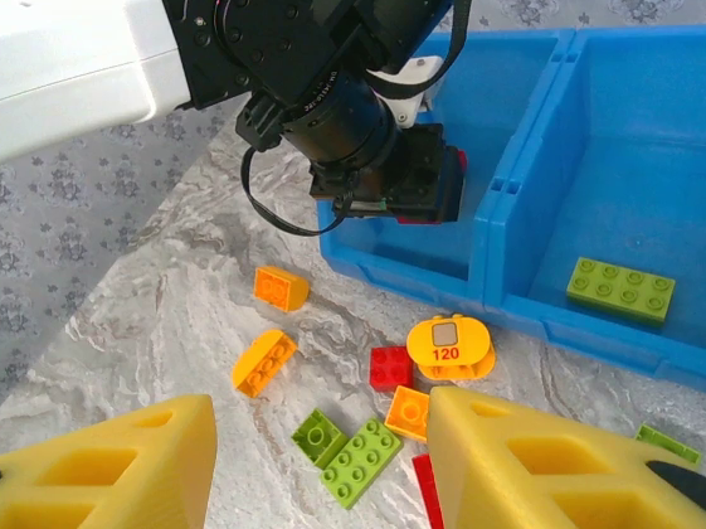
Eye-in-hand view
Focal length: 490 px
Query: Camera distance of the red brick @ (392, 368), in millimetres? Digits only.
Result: 396
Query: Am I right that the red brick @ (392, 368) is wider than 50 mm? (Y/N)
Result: N
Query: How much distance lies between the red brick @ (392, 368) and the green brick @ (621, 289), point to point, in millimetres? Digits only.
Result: 180
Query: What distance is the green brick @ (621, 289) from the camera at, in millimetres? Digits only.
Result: 355
